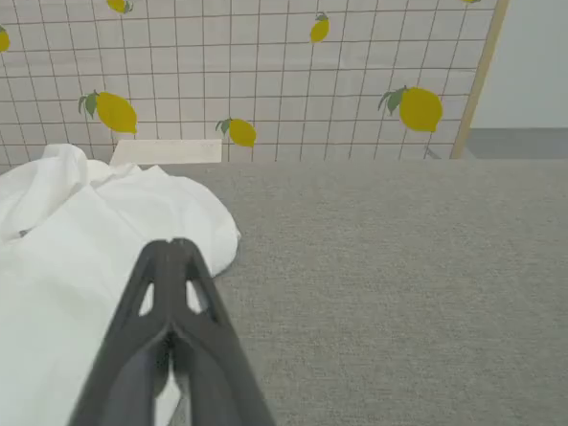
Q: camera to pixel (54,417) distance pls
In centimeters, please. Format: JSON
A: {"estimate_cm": 18.2}
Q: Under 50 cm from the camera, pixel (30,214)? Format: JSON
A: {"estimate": true}
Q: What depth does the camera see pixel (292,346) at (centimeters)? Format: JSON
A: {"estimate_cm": 26.6}
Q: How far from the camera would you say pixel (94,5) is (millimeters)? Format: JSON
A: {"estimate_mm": 799}
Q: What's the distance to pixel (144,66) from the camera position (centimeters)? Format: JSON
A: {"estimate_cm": 87.6}
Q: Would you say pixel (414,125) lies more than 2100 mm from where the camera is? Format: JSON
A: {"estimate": false}
